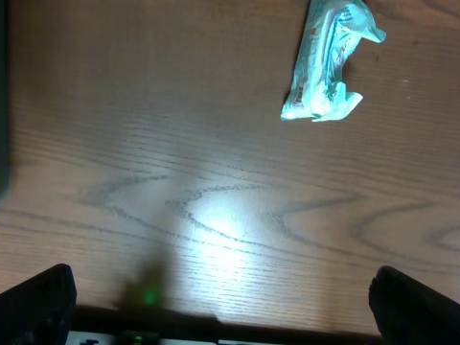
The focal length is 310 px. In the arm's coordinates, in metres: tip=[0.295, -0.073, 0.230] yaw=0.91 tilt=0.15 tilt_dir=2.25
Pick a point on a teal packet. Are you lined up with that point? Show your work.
Teal packet: pixel (340, 23)
Going straight down, the gripper lands at: (212, 134)
Offset right in the image: about 0.102 m
Offset up in the image: about 0.101 m
Image right, in the arm's axes = (cos(yaw), sin(yaw)) = (cos(0.91), sin(0.91)) = (0.614, 0.790)
Image up, in the arm's axes = (-sin(yaw), cos(yaw)) = (-0.790, 0.614)
Move = offset right * image right + offset up * image up = 0.102 * (0.614, 0.790) + 0.101 * (-0.790, 0.614) = (-0.017, 0.143) m
New position = tip + move = (0.295, -0.073) + (-0.017, 0.143) = (0.278, 0.070) m
Distance to move = sqrt((-0.017)^2 + 0.143^2) = 0.144 m
Lined up (within 0.02 m)? 0.144 >= 0.02, so no
